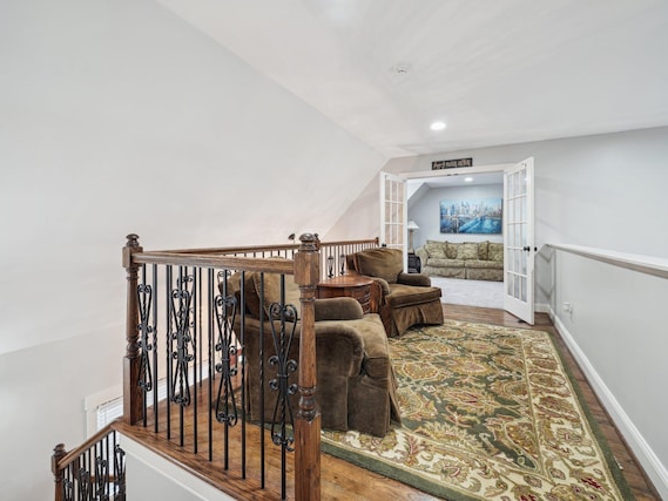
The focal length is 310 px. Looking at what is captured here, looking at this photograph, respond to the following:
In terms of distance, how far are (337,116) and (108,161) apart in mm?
2217

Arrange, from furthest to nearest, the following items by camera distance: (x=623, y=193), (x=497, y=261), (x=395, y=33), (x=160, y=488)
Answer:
(x=497, y=261), (x=623, y=193), (x=395, y=33), (x=160, y=488)

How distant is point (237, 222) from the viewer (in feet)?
12.8

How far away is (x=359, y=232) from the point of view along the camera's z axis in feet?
18.9

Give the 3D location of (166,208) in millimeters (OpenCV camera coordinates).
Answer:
(-1549, -392, 2967)

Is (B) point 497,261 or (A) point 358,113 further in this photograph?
(B) point 497,261

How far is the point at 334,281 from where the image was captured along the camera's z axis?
10.5 ft

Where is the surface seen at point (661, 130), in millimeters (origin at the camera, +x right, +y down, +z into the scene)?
(3970, -1451, 3680)

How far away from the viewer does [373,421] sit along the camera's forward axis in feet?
5.95

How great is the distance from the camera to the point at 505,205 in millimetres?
4566

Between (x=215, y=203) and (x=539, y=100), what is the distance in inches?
135

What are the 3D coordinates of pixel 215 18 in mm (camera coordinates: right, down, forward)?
(-694, -1368, 1875)

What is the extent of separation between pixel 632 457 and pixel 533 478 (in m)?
0.65

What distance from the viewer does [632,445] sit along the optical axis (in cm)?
166

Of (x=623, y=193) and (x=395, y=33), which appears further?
(x=623, y=193)

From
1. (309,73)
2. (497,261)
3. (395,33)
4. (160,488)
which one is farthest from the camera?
(497,261)

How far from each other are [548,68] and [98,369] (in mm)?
5144

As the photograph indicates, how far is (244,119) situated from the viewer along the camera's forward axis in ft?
9.24

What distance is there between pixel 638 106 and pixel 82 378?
20.9ft

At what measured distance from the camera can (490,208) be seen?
870 cm

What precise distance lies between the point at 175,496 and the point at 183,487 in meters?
0.10

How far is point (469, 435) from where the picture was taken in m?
1.80

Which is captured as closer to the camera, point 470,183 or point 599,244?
point 599,244
